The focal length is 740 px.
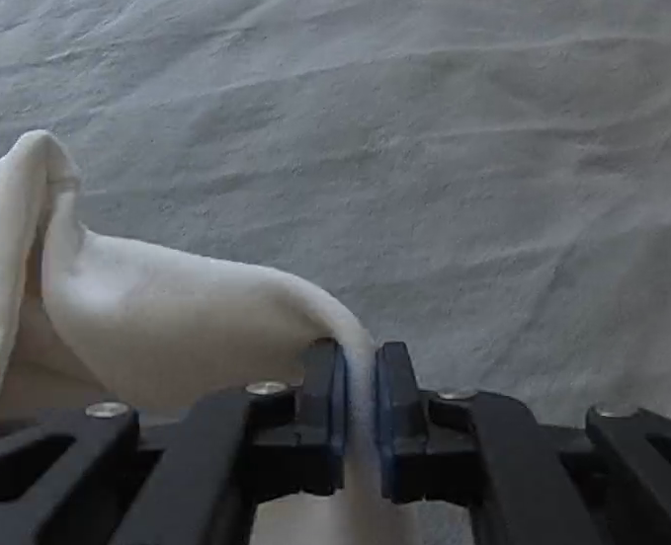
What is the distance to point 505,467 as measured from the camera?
3.07 inches

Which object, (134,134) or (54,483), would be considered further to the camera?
(134,134)

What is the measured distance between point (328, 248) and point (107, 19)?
0.228 m

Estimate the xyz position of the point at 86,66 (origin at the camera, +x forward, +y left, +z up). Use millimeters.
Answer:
(370, 135, 108)

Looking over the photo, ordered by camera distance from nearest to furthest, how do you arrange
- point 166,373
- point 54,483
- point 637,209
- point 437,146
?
1. point 54,483
2. point 166,373
3. point 637,209
4. point 437,146

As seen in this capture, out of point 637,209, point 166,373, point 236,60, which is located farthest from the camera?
point 236,60

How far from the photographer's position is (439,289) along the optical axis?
255 mm

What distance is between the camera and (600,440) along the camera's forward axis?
0.275ft

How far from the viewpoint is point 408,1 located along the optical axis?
1.207ft

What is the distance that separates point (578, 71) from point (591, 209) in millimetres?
86

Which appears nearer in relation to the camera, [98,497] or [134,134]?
[98,497]

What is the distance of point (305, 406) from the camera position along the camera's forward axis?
10.4 cm

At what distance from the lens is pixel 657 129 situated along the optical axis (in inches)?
11.38

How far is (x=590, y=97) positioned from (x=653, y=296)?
11.0 centimetres

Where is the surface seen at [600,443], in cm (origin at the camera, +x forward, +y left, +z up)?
(8.4, -3.2, -2.1)

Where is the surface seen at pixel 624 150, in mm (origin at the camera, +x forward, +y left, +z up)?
(284, -119, 48)

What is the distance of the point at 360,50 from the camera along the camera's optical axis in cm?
34.5

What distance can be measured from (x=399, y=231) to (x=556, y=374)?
0.269ft

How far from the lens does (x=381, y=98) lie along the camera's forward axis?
1.049ft

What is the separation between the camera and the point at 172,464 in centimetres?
7.9

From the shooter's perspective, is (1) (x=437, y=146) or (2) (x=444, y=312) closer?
(2) (x=444, y=312)

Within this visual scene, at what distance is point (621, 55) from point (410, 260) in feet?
0.511
